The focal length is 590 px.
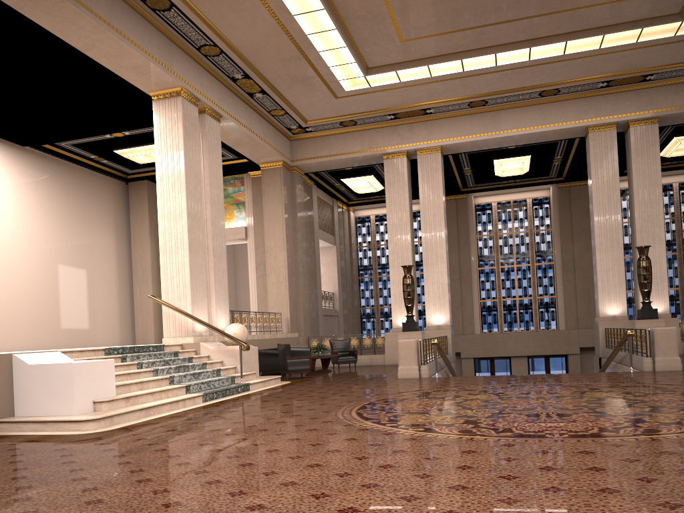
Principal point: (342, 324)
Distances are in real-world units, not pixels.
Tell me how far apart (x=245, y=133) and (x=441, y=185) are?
5.87 m

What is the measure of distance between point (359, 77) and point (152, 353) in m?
8.58

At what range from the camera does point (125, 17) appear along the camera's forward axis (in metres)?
10.5

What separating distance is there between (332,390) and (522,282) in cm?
1547

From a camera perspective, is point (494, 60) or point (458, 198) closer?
point (494, 60)

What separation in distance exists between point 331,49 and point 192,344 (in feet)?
23.5

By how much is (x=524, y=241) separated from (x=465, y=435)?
1972 centimetres

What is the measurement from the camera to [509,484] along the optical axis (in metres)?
3.70

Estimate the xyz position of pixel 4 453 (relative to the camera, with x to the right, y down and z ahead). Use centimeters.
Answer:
(-332, 127, 578)

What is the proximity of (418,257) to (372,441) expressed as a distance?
20.1 meters

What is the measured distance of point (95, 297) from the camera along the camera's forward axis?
17917mm

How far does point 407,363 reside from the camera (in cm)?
1226

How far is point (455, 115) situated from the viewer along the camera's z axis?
17.1 meters

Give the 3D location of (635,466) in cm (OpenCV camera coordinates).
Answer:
(199, 97, 399)

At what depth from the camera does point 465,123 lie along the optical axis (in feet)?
55.7

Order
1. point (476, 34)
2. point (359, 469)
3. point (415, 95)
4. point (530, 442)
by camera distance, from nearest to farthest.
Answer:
point (359, 469), point (530, 442), point (476, 34), point (415, 95)

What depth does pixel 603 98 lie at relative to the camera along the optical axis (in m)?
16.0

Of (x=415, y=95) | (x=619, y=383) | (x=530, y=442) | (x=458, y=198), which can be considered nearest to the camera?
(x=530, y=442)

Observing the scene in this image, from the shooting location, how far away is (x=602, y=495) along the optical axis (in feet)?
11.0

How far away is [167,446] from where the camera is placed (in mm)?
5687

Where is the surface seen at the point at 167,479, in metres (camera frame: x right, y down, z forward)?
(-1.27, 1.14, 4.31)

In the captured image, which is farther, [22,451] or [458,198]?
[458,198]
